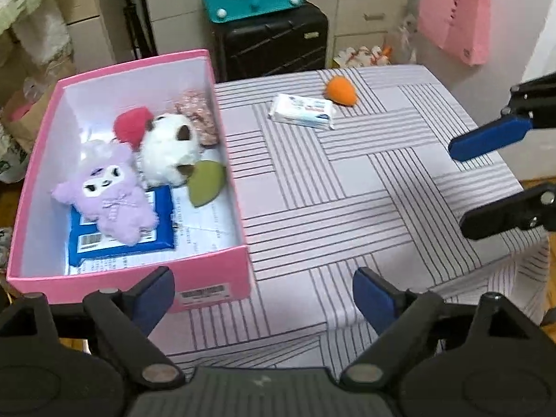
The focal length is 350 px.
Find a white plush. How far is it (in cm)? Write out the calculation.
Position in the image: (169, 150)
Opposite edges: (169, 114), (169, 184)
Span in pixels = 184 - 114 = 70 px
Actual span ≈ 7.9 cm
Distance = focal length × actual span / span in pixels = 350 × 7.9 / 70 = 39.5 cm
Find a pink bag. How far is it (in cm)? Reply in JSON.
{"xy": [454, 0], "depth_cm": 89.0}
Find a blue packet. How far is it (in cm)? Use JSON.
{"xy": [86, 243], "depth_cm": 34.2}
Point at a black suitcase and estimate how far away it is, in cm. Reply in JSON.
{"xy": [285, 40], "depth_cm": 99.2}
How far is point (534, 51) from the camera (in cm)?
69.9
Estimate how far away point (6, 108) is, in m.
0.922
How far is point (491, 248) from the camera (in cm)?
35.4
